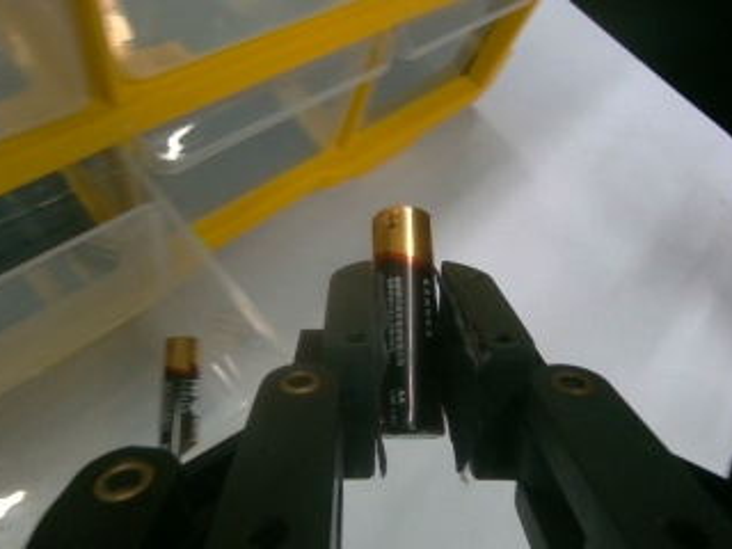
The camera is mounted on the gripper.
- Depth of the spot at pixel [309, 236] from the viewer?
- 27.6 cm
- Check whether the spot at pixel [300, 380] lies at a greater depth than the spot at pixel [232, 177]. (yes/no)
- no
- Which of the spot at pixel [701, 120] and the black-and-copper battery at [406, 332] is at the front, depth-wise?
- the black-and-copper battery at [406, 332]
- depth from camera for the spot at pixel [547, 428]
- 6.4 cm
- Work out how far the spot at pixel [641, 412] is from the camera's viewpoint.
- 29.0 cm
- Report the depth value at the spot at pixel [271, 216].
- 27.4 cm
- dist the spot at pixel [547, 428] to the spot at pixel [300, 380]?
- 3.4 cm
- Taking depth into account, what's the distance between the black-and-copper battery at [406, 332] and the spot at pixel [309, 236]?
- 19.2 cm
